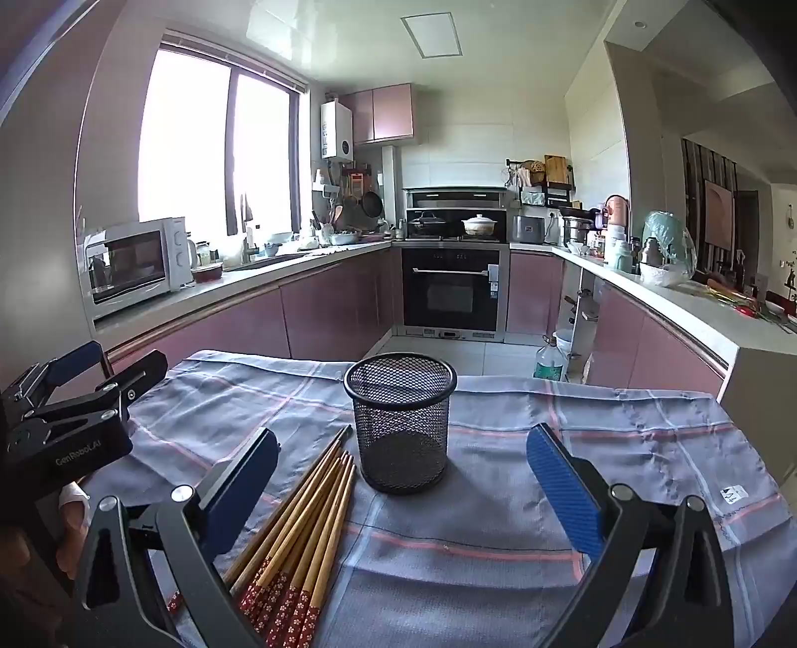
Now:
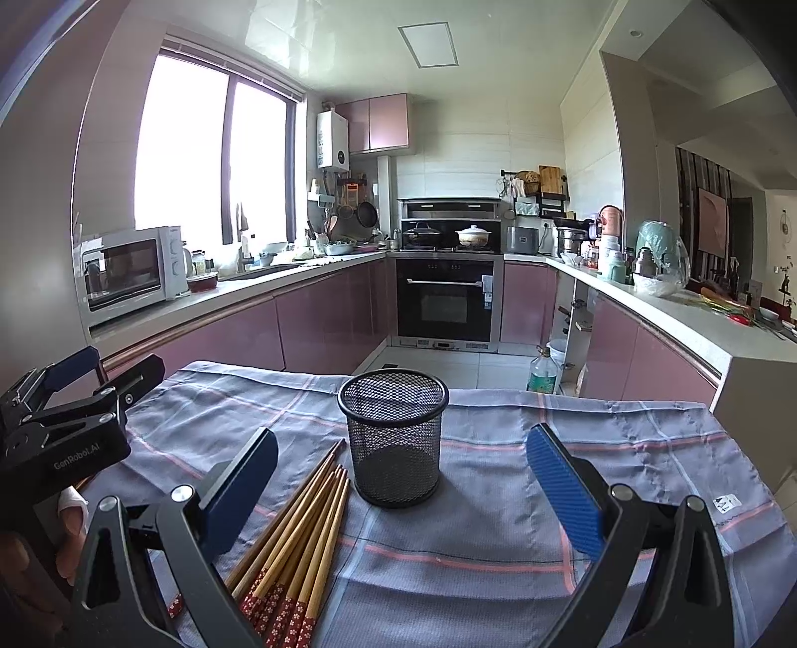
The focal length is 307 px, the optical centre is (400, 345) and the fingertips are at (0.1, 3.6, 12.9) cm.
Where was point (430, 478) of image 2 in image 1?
[437, 464]
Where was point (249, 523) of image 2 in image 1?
[254, 511]
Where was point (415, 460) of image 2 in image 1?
[421, 445]
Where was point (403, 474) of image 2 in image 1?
[410, 460]
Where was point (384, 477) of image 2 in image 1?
[390, 463]
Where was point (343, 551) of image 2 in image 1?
[349, 538]
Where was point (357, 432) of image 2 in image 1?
[363, 417]
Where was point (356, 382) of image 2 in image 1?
[363, 366]
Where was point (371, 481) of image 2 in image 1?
[377, 467]
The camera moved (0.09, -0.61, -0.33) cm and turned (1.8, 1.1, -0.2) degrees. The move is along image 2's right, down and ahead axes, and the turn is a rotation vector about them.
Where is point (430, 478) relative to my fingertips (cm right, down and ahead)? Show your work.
Same point in image 1: (437, 464)
Lens distortion: small
Corrected for the turn = (437, 464) rotated by (-1.8, -1.1, 0.2) degrees = (431, 475)
Disparity in y = 475 − 478 = -3 px, too small to triangulate
Estimated depth ≈ 24.7 cm
Right of the camera ≈ 2.6 cm
Down from the camera ≈ 11.5 cm
Offset = (right, down, depth) − fingertips = (2.6, 11.5, 24.7) − (0.1, 3.6, 12.9) = (2.5, 7.9, 11.8) cm
Would the fingertips close on that exact spot? no
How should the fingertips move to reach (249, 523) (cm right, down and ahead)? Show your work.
Same point in image 1: (254, 511)
Lens distortion: too large to triangulate
Estimated depth ≈ 21.2 cm
Right of the camera ≈ -13.2 cm
Down from the camera ≈ 15.6 cm
Offset = (right, down, depth) − fingertips = (-13.2, 15.6, 21.2) − (0.1, 3.6, 12.9) = (-13.3, 12.0, 8.3) cm
Would the fingertips close on that exact spot? no
